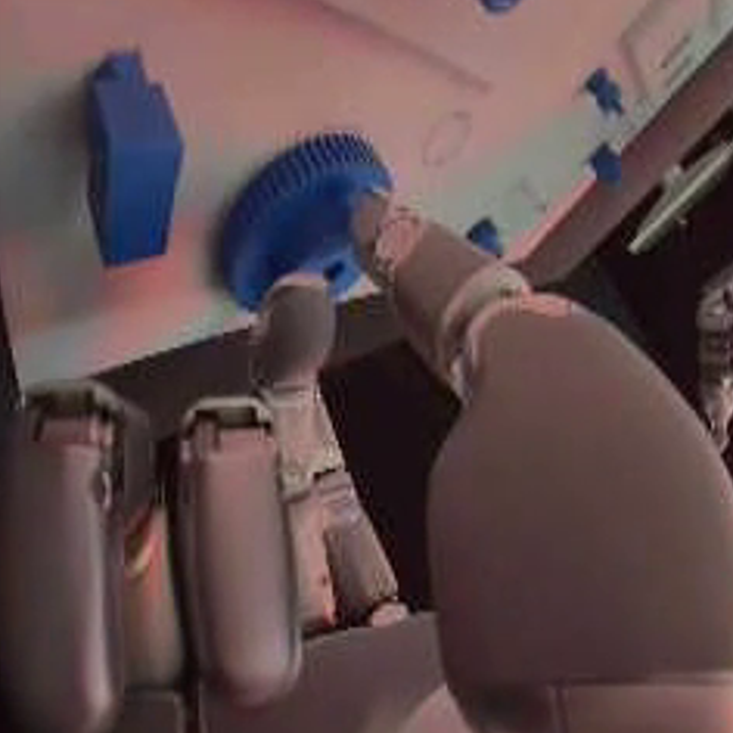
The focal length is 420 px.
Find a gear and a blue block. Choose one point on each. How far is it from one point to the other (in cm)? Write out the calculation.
Gear: at (309, 206), depth ≈ 11.1 cm
Blue block: at (135, 150), depth ≈ 5.1 cm
Offset in the image plane ≈ 1.7 cm
Depth offset = 11.1 - 5.1 = 6.0 cm
Distance = √(offset in the image plane² + depth offset²) = √(1.7² + 6.0²) = 6.2 cm
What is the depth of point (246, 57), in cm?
7.4
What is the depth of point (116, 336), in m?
0.112
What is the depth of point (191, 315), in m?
0.132
